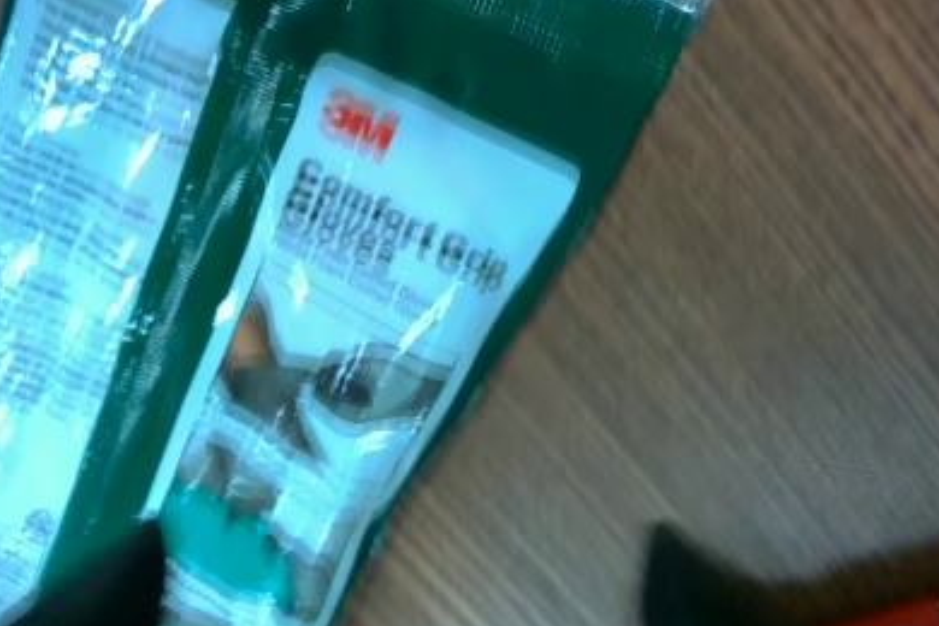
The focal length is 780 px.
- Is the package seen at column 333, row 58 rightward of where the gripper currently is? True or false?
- false
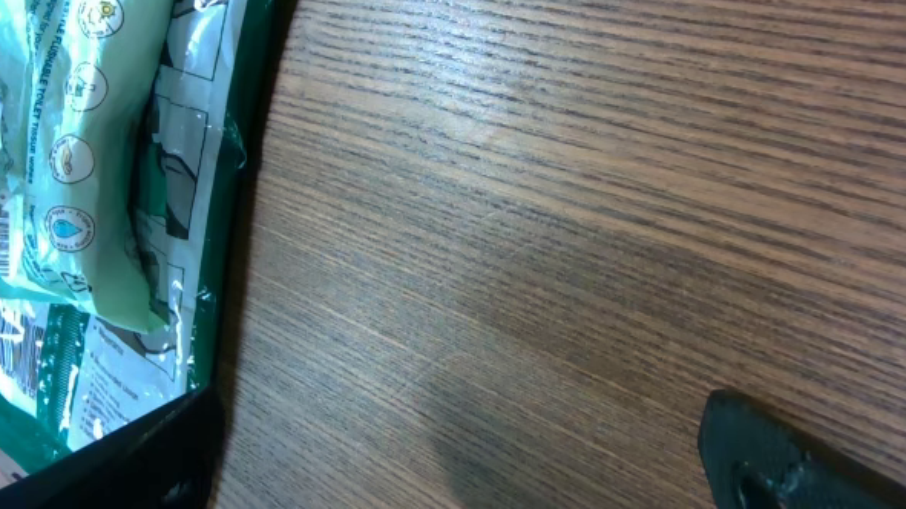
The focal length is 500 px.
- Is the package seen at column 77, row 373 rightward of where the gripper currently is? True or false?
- false
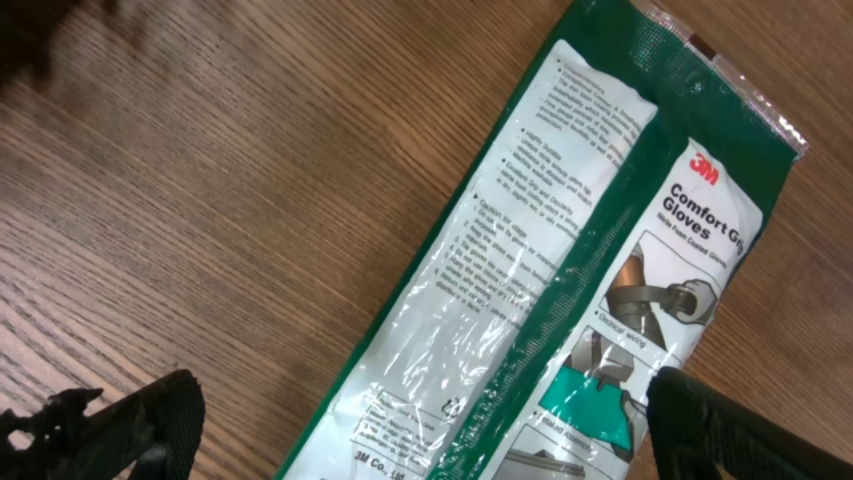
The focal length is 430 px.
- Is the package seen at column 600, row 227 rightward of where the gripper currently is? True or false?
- true
